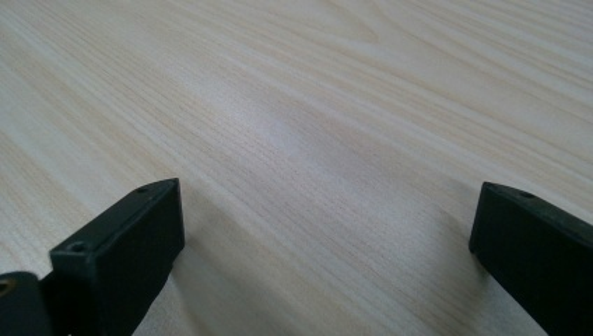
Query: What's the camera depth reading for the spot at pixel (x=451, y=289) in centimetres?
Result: about 9.5 cm
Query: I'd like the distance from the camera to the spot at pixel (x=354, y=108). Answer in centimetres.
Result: about 12.5 cm
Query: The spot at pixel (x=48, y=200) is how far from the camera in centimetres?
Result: about 10.7 cm
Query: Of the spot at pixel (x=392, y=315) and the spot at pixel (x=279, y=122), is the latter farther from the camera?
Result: yes
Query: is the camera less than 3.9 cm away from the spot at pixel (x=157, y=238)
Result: no
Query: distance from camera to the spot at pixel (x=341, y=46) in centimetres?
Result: about 14.0 cm
